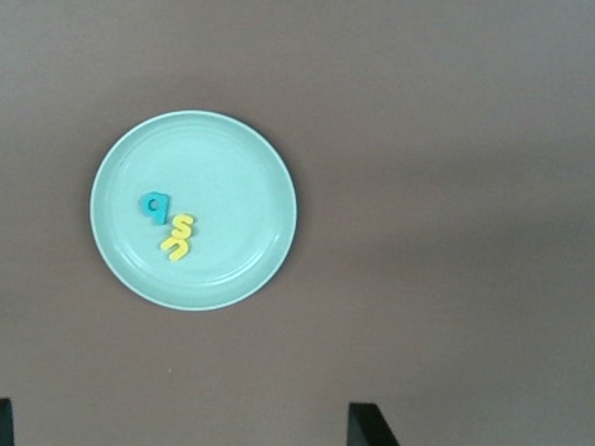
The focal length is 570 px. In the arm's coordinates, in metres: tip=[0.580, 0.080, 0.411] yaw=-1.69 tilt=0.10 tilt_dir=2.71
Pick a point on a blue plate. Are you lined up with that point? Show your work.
Blue plate: at (221, 175)
Going straight down, the gripper lands at: (220, 181)
Error right in the picture: about 0.001 m
Error up in the picture: about 0.006 m
Picture right, in the arm's axes = (cos(yaw), sin(yaw)) = (cos(-1.69), sin(-1.69)) = (-0.119, -0.993)
Picture up, in the arm's axes = (-sin(yaw), cos(yaw)) = (0.993, -0.119)
Move = error right * picture right + error up * picture up = 0.001 * (-0.119, -0.993) + 0.006 * (0.993, -0.119) = (0.006, -0.002) m
Goal = tip + move = (0.580, 0.080) + (0.006, -0.002) = (0.586, 0.078) m
Distance to move = sqrt(0.006^2 + (-0.002)^2) = 0.006 m
Lined up (within 0.02 m)? 0.006 < 0.02, so yes
